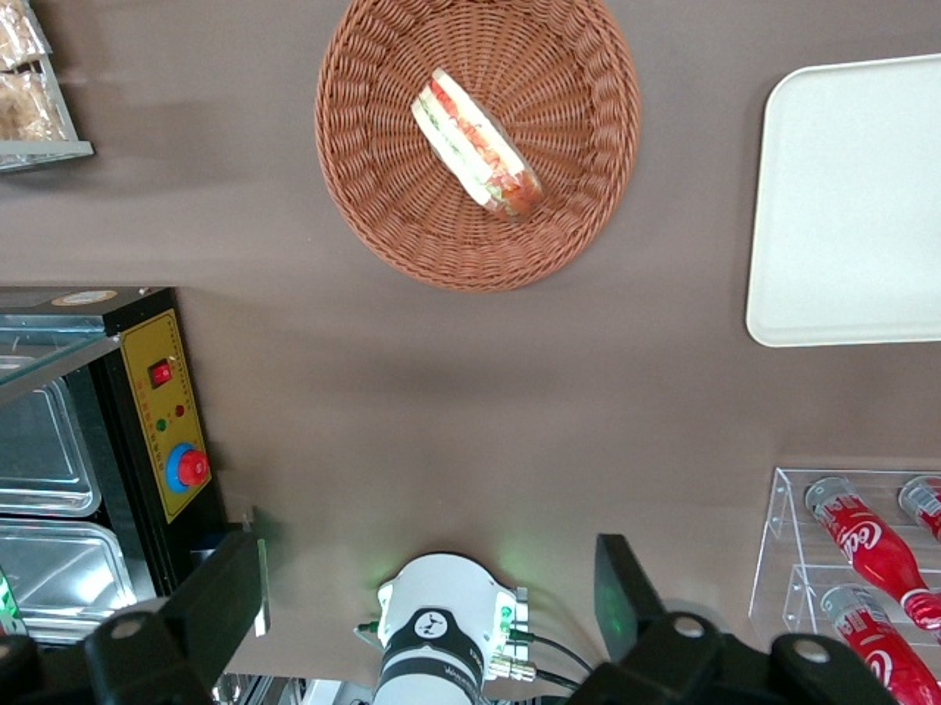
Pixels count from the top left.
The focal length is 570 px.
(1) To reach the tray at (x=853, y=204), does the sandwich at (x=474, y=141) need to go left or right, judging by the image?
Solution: right
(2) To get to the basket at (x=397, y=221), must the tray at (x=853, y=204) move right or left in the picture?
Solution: left
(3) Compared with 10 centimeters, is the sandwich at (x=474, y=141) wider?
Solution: No.
